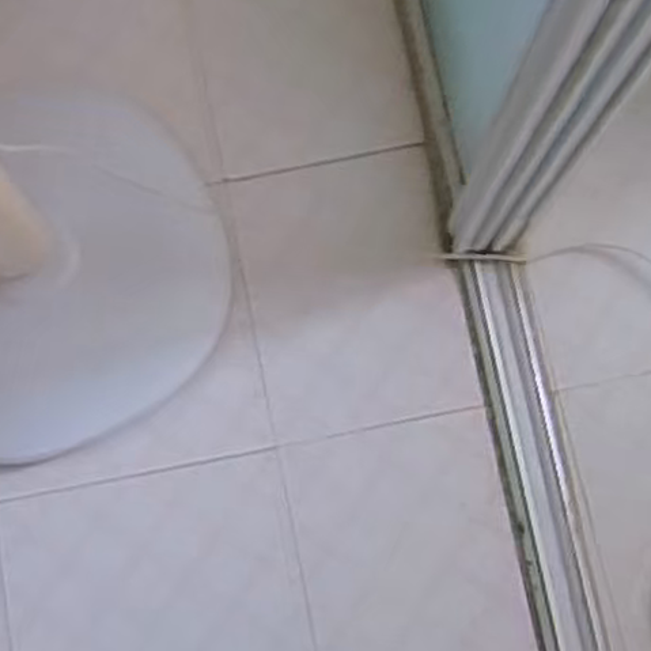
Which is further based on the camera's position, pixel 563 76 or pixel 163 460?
pixel 163 460

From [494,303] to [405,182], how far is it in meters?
0.16

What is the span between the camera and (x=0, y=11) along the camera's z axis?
43.45 inches

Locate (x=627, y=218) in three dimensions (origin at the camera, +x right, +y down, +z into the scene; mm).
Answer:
(329, -117, 1073)

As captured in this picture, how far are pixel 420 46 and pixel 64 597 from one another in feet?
2.33

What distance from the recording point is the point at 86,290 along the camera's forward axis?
998 millimetres

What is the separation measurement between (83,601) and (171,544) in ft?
0.34

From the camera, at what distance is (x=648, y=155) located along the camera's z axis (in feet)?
3.62

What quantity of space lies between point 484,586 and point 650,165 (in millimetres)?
500

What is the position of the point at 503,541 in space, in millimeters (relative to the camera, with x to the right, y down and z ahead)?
(179, 218, 991)

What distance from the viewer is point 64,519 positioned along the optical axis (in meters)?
0.99

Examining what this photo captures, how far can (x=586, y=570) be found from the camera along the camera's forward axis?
994 millimetres

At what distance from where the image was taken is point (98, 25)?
3.644 feet

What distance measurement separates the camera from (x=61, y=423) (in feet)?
3.23

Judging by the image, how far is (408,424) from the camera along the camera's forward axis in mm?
1015

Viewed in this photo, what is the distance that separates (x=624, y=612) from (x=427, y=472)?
237 mm

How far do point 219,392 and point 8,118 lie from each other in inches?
13.67

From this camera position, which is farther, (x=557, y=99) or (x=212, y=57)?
(x=212, y=57)

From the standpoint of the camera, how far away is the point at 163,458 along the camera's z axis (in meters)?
1.01

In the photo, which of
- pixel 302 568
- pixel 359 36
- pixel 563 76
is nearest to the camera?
pixel 563 76

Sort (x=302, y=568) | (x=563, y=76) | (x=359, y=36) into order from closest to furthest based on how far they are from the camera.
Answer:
(x=563, y=76)
(x=302, y=568)
(x=359, y=36)

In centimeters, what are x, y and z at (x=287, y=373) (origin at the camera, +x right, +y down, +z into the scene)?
(-4.0, 5.0, 102.4)

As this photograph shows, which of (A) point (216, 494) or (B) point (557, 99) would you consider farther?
(A) point (216, 494)
